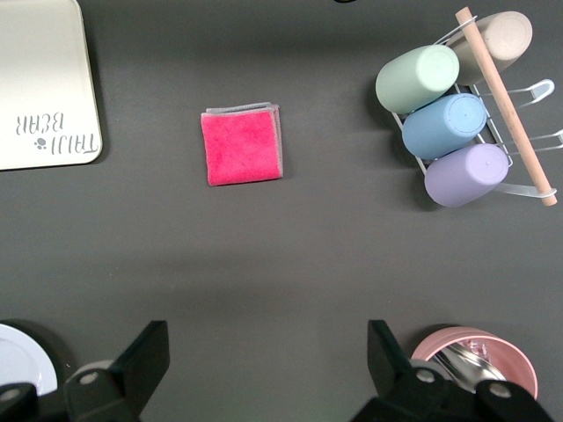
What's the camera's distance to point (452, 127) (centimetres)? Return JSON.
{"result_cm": 39.7}
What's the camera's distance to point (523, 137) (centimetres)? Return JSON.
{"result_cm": 37.5}
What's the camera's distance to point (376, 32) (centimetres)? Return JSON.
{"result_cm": 52.5}
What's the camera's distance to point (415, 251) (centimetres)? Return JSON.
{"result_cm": 58.1}
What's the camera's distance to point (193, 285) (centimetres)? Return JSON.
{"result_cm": 60.0}
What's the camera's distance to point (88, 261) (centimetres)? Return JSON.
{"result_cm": 59.8}
